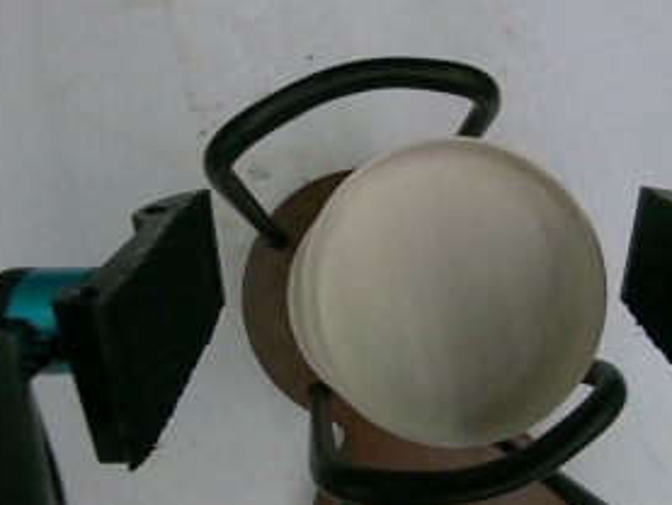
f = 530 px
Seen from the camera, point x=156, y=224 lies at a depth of 0.091 m.
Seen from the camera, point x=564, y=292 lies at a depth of 0.096 m.
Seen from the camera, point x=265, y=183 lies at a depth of 0.235 m.
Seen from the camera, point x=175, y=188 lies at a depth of 0.234 m.
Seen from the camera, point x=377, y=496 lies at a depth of 0.096 m.
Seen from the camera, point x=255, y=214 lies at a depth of 0.160 m.
